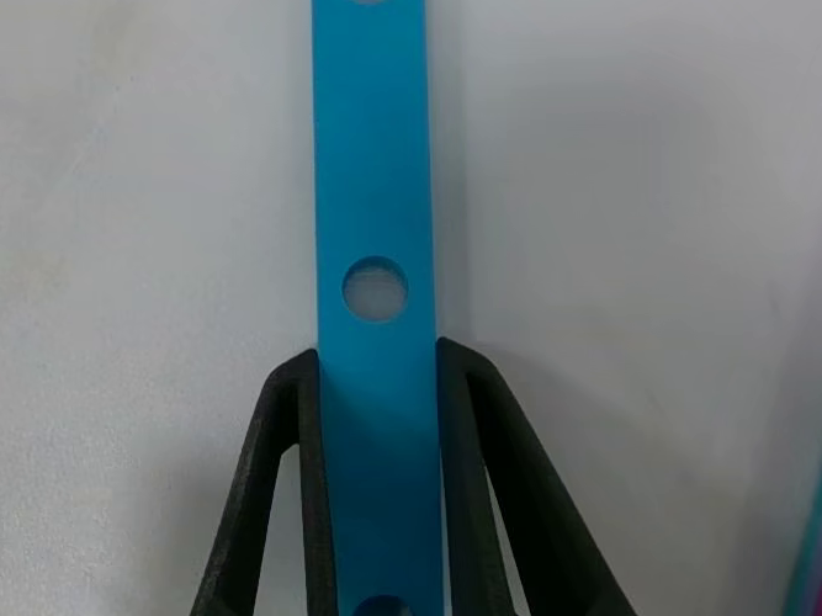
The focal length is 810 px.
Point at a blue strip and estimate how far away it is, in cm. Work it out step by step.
Position in the image: (372, 83)
Opposite edges: (318, 322), (434, 318)
Apparent span = √((434 - 318)² + (322 - 318)²) = 116 px
Actual span ≈ 1.7 cm
Depth = focal length · actual span / apparent span = 810 · 1.7 / 116 = 11.9 cm
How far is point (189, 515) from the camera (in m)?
0.129
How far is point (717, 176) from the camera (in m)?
0.131
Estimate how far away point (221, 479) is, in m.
0.130
